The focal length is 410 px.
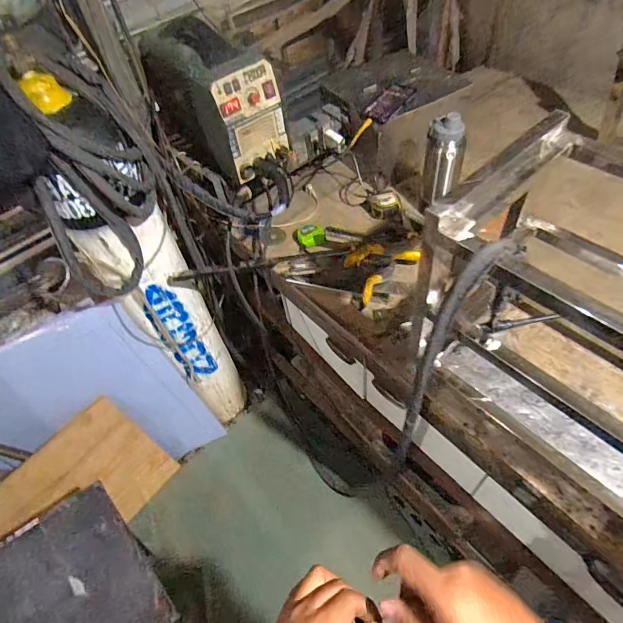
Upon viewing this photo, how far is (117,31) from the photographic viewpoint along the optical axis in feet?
3.072

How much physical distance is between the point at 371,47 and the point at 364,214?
1149 mm

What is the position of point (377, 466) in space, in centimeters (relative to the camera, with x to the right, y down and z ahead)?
(23.0, 54.0, 143.6)

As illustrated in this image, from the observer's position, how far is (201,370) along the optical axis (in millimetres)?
1363

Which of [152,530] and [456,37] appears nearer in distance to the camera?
[152,530]

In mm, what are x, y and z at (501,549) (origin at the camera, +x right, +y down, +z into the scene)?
(494, 621, 1072)

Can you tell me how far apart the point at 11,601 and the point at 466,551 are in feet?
3.722

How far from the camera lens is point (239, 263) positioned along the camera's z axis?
1.241 m

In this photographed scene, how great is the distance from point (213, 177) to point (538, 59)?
5.454ft

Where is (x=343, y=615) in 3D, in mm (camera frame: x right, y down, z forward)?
(29, 282, 381)

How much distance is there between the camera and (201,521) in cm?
142.0

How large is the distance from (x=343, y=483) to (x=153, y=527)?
67.6cm

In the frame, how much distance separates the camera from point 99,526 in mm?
895

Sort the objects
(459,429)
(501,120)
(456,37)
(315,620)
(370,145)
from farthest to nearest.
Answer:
(456,37), (501,120), (370,145), (459,429), (315,620)

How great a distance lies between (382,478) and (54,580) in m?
0.956

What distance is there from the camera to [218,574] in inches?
52.50

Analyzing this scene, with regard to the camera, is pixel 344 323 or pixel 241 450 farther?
pixel 241 450

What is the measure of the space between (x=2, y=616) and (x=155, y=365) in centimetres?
67.5

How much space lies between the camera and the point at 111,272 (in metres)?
1.017

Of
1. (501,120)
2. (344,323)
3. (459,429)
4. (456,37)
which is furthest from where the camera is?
(456,37)

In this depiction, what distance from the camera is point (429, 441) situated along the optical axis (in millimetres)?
965

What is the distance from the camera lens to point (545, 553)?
825 mm

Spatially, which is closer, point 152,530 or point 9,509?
point 9,509
